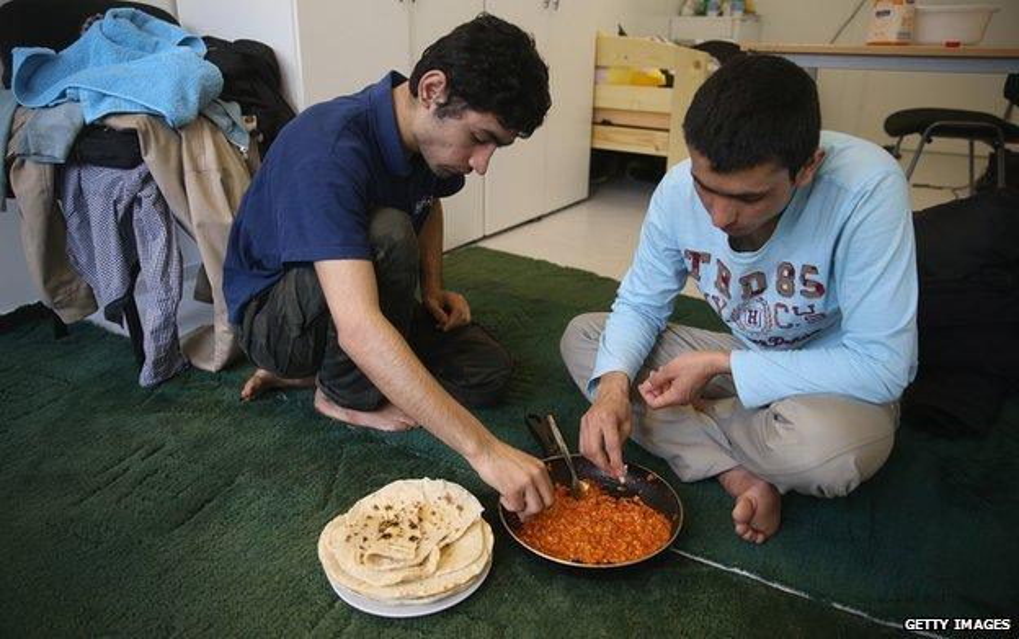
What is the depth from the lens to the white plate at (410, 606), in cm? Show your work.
Edges: (332, 589), (490, 571)
Actual span across the line of sight ≈ 21.3 cm
Span in the image = √((490 - 332)² + (589 - 571)²) = 159 px
Focal length ≈ 650 px
Depth = focal length · actual span / span in the image = 650 · 21.3 / 159 = 87.1 cm
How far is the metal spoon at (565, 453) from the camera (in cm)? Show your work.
Edges: (550, 413), (581, 497)
Actual span across the line of sight ≈ 14.4 cm
Span in the image = √((581 - 550)² + (497 - 413)²) = 90 px
Depth = focal length · actual span / span in the image = 650 · 14.4 / 90 = 104.0 cm
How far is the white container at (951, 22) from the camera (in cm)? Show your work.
Edges: (915, 24), (989, 24)
Actual span across the line of sight ≈ 26.0 cm
Span in the image = 989 - 915 = 74 px
Depth = focal length · actual span / span in the image = 650 · 26.0 / 74 = 228.4 cm
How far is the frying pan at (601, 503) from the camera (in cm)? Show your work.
Edges: (526, 422), (683, 513)
Actual span across the line of sight ≈ 29.8 cm
Span in the image = √((683 - 526)² + (513 - 422)²) = 181 px
Depth = focal length · actual span / span in the image = 650 · 29.8 / 181 = 107.0 cm
